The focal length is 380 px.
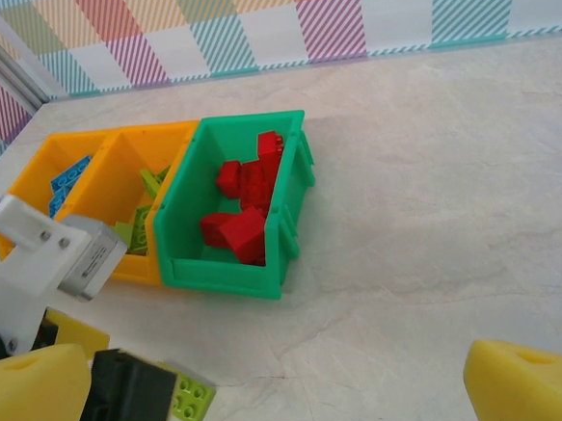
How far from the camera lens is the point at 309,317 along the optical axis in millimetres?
332

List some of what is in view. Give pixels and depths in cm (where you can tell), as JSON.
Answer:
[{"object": "lime lego", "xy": [193, 402], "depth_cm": 30.5}, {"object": "red legos", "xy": [243, 207]}]

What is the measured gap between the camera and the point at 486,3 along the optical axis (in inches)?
18.67

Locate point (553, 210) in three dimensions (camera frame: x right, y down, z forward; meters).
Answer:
(0.233, 0.000, 0.328)

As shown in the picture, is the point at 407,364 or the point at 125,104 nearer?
the point at 407,364

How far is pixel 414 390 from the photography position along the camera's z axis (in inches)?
10.88

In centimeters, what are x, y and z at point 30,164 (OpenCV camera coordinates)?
(-32.1, -5.9, 47.2)

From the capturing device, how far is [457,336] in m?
0.290

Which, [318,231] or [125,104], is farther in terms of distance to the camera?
[125,104]

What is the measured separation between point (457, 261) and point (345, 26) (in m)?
0.371

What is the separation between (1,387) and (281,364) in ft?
0.890

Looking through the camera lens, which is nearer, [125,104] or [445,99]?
[445,99]

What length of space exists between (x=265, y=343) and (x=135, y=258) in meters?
0.152

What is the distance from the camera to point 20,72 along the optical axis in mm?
749

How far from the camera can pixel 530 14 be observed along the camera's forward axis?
0.475 meters

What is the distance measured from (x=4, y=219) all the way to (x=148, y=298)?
0.712ft

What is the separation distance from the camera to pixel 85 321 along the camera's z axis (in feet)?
1.308

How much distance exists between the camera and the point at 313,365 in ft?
1.005
